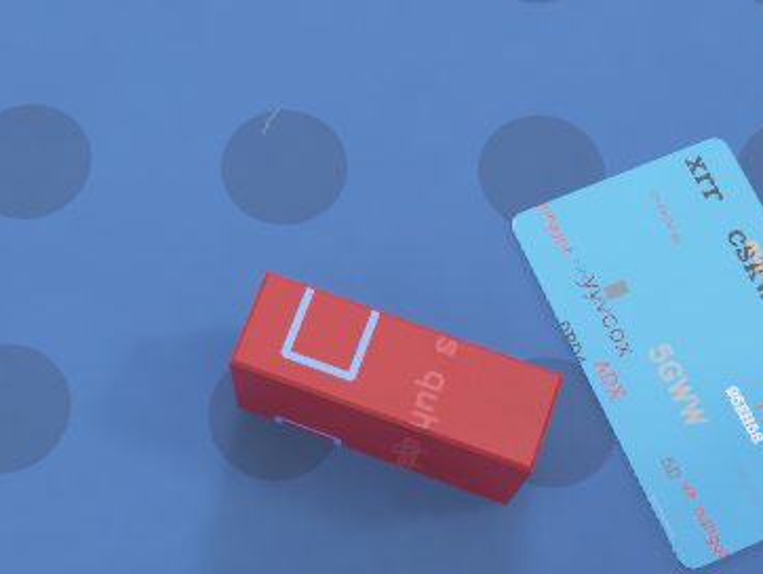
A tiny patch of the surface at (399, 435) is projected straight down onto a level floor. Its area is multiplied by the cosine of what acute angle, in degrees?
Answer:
89
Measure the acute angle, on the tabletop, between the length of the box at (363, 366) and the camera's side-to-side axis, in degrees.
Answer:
20
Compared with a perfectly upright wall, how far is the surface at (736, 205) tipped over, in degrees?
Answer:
90
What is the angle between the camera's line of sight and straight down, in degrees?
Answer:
21
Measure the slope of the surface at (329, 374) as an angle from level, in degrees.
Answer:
0
